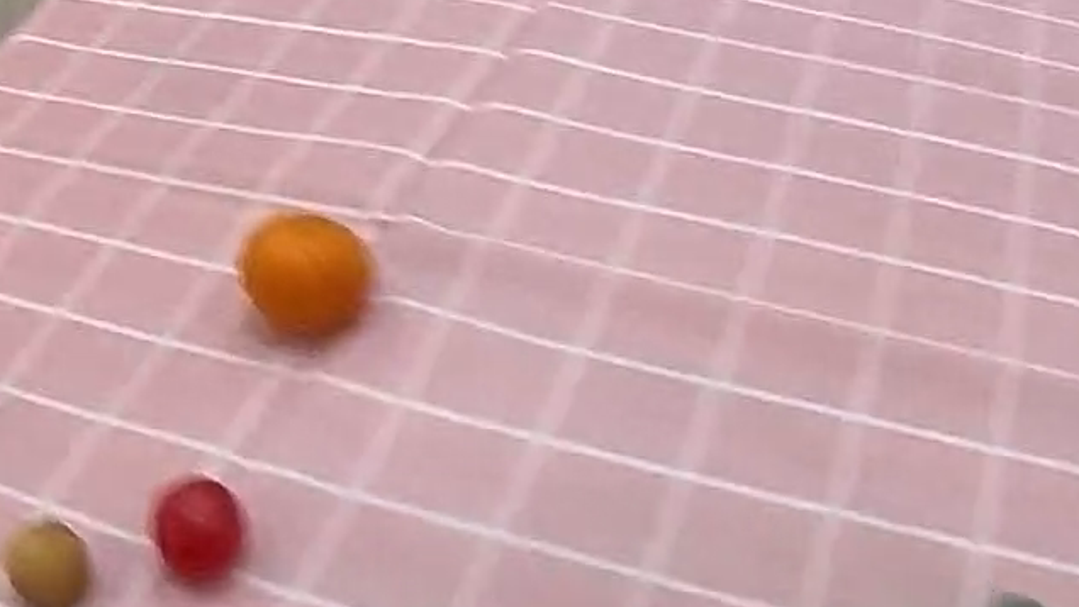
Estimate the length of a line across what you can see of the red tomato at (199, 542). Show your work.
Actual span ≈ 3.2 cm
Edge pixels: (199, 477), (199, 587)
Apparent span = 587 − 477 = 110 px
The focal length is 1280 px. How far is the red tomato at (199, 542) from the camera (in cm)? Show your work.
Depth = focal length × actual span ÷ apparent span = 1280 × 3.2 ÷ 110 = 37.2 cm
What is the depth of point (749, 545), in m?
0.365
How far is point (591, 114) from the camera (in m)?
0.507
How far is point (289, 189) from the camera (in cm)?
49.0
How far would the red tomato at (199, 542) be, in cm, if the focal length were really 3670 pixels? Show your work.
Depth = focal length × actual span ÷ apparent span = 3670 × 3.2 ÷ 110 = 106.8 cm
